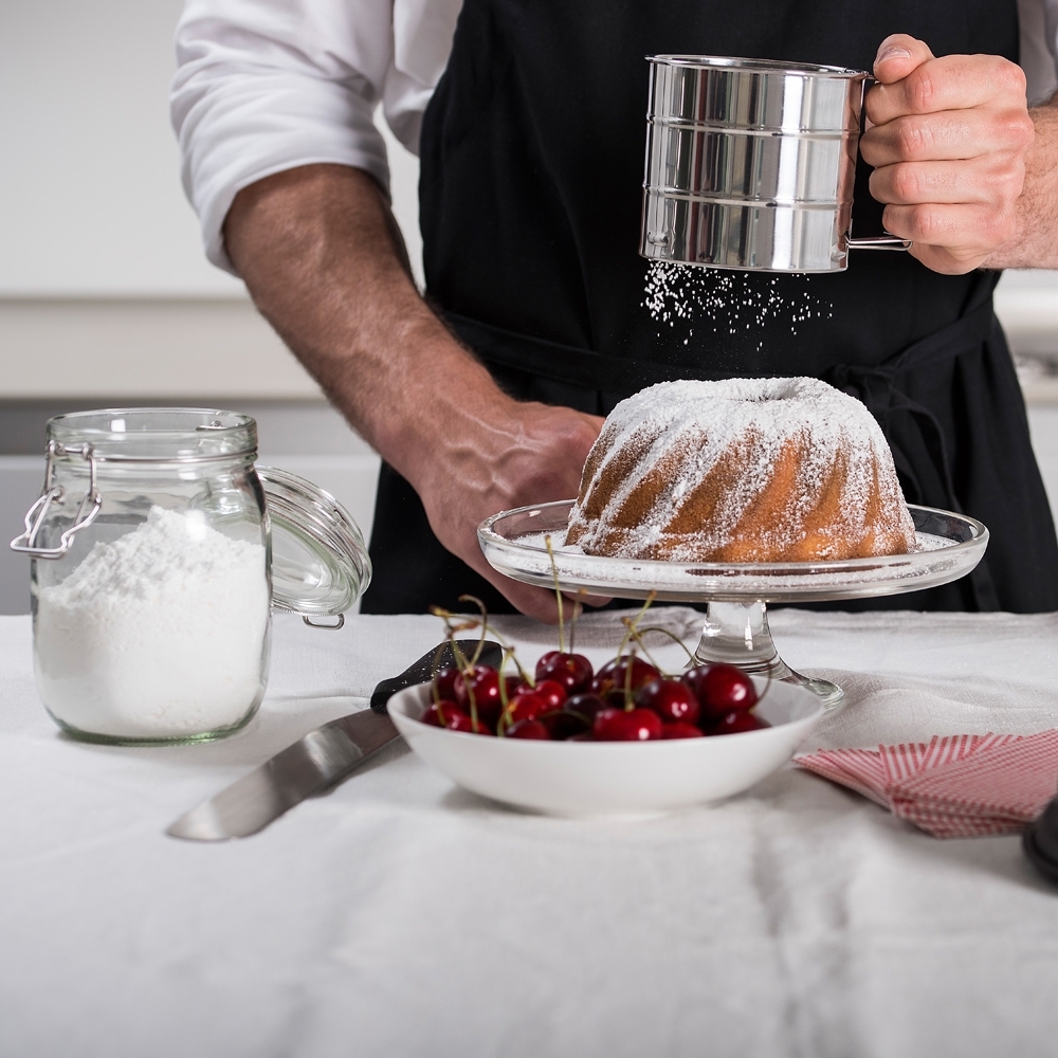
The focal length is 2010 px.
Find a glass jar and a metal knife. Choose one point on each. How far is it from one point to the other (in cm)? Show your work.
Glass jar: at (174, 570), depth ≈ 88.3 cm
Metal knife: at (314, 760), depth ≈ 86.2 cm
Difference across the image ≈ 10.3 cm
Depth difference = 88.3 − 86.2 = 2.1 cm
Total distance = √(difference across the image² + depth difference²) = √(10.3² + 2.1²) = 10.5 cm
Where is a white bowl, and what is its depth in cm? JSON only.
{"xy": [612, 761], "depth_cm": 77.6}
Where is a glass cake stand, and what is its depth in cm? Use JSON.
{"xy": [731, 580], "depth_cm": 92.5}
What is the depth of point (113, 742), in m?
0.906
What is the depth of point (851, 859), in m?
0.775
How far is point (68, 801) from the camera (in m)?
0.839
